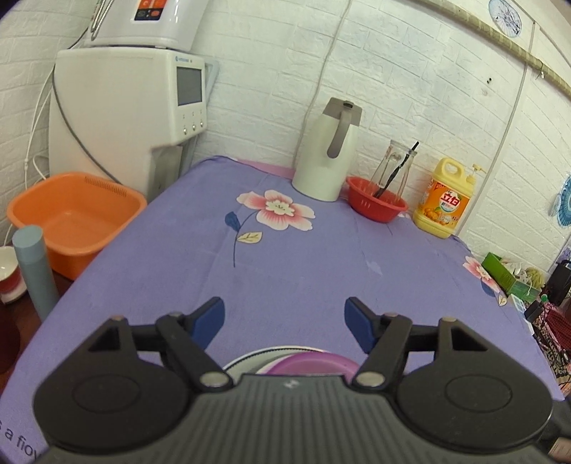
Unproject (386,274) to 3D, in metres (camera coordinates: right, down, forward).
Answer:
(0.166, 0.068, 0.459)

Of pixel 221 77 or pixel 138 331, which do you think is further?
pixel 221 77

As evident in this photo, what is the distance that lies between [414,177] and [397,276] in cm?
46.1

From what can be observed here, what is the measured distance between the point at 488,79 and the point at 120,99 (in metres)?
1.08

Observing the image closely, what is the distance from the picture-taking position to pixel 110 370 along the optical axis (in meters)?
0.05

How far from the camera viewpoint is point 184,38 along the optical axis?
47.2cm

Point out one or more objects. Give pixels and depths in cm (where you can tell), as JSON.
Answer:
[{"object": "yellow detergent bottle", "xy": [444, 200], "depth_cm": 70.1}, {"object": "plate", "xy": [242, 361], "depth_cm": 19.5}, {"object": "purple bowl", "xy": [307, 364]}, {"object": "orange basin", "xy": [74, 218], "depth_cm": 52.1}, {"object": "red basket", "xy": [377, 203], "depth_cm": 63.4}, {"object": "white dispenser", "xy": [128, 118], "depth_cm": 47.9}]

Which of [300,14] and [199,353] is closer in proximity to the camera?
[199,353]

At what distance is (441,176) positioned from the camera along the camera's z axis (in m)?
0.68

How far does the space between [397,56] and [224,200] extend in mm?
641

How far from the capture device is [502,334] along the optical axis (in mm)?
399

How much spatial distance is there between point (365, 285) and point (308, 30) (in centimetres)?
68.2

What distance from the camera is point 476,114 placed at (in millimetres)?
661

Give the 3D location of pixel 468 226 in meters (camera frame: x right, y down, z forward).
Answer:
(0.663, -0.040, 0.862)

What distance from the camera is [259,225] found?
46.3 cm

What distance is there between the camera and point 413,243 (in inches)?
24.97

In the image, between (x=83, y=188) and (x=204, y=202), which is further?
(x=83, y=188)

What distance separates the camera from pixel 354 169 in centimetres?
78.4
